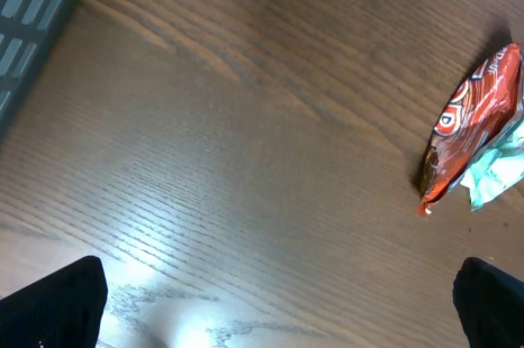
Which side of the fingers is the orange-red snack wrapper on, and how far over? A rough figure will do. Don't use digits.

right by eighteen centimetres

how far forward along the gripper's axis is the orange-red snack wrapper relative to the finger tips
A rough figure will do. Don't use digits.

twenty-two centimetres

